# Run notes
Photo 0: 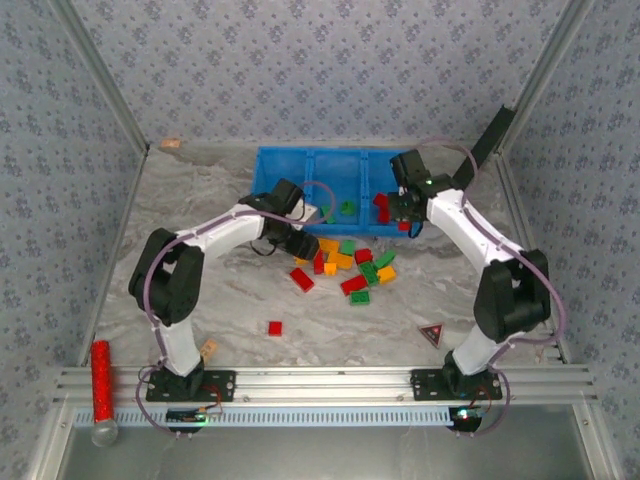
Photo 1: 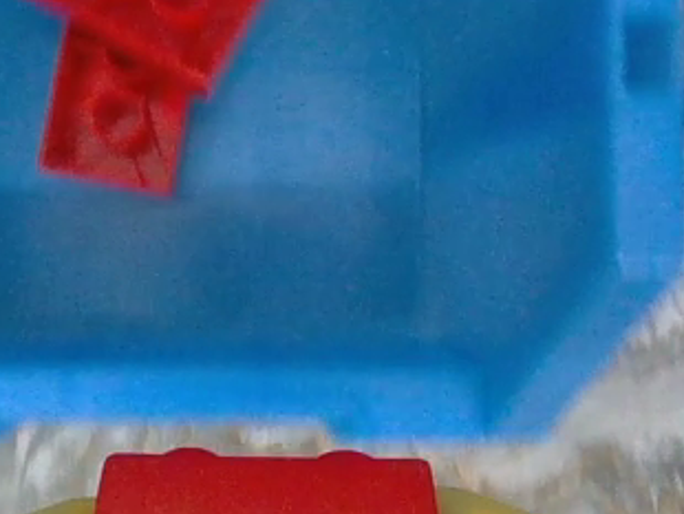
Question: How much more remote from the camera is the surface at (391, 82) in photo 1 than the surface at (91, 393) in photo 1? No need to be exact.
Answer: 6 centimeters.

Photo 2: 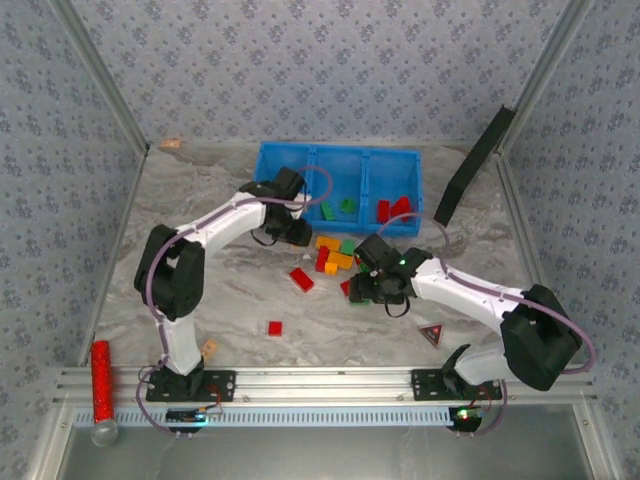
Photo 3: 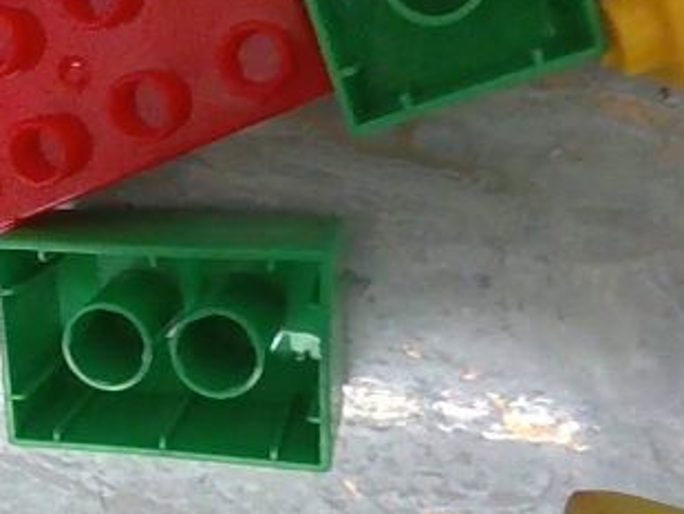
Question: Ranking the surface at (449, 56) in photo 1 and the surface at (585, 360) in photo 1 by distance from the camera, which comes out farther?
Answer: The surface at (449, 56) in photo 1.

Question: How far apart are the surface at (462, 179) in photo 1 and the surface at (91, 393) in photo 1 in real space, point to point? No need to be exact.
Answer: 9 centimeters.

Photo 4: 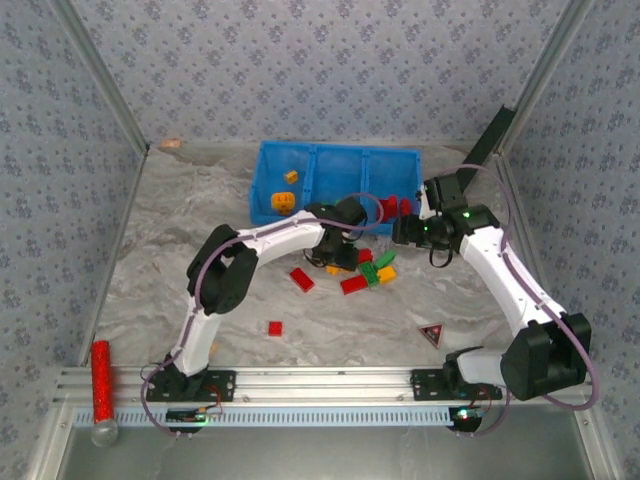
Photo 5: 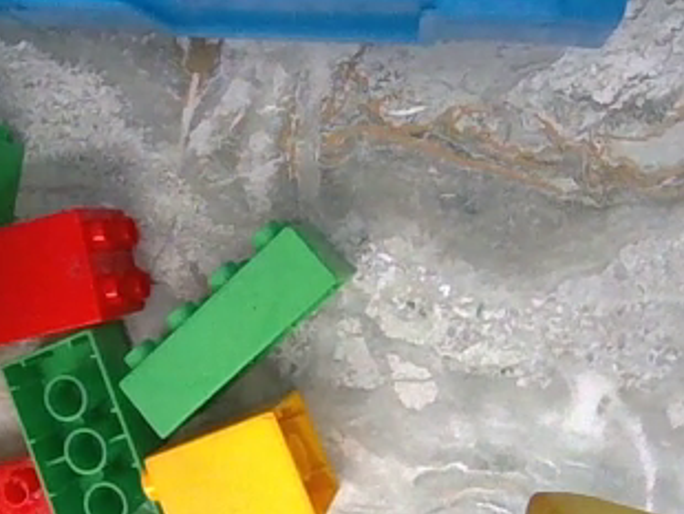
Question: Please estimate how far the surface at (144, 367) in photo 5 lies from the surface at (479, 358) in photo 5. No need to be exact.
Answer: 9 centimeters.

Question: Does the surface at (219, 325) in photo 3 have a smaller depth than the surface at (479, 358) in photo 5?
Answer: Yes.

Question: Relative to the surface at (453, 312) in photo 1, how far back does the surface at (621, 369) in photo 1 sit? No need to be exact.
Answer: 4 centimeters.

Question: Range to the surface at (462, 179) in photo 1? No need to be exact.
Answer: 20 centimeters.

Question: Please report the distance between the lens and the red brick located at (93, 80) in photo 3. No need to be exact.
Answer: 11 centimeters.

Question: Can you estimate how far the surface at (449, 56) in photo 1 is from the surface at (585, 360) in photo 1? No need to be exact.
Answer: 9 centimeters.

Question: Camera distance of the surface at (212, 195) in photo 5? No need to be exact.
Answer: 25 centimeters.

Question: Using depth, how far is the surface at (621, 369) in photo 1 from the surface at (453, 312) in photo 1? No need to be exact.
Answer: 6 centimeters.

